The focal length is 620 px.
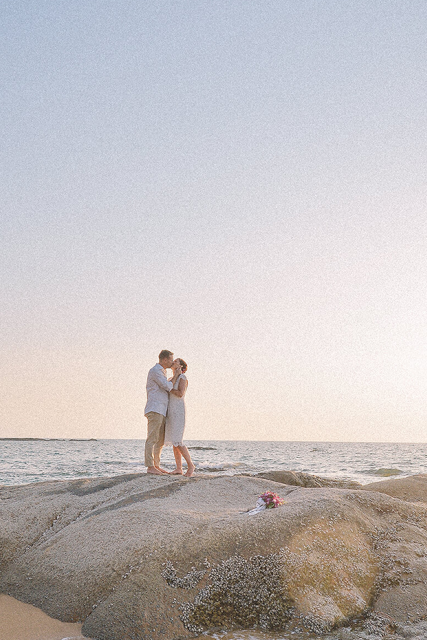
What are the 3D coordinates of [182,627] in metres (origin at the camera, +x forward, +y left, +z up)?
(4.06, 0.21, -2.13)

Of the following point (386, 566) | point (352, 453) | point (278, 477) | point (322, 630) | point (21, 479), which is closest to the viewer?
point (322, 630)

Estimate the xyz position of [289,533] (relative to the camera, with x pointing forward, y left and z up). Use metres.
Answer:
(4.77, -0.60, -1.73)

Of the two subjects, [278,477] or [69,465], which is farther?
[69,465]

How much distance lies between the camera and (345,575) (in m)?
4.58

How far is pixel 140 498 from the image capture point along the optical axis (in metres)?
5.98

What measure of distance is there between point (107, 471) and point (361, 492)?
17639 millimetres

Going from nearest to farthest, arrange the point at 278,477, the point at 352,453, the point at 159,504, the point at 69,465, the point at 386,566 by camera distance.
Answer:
the point at 386,566
the point at 159,504
the point at 278,477
the point at 69,465
the point at 352,453

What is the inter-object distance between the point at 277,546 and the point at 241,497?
1515mm

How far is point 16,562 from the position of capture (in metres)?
5.28

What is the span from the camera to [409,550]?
16.5 ft

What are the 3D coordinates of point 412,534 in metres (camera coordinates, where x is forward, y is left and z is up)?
(5.28, -1.76, -1.93)

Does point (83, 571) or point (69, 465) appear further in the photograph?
point (69, 465)

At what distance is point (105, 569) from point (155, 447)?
14.9 ft

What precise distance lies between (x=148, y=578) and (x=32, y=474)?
16.3 metres

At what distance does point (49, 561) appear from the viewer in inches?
198

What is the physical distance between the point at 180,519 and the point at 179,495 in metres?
1.06

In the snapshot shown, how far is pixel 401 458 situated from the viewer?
39.3 metres

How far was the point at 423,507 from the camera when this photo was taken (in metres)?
5.98

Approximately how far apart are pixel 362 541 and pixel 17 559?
3.03 m

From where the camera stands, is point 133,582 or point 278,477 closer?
point 133,582

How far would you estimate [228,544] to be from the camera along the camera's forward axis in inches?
185

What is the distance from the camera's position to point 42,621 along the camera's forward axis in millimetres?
4285
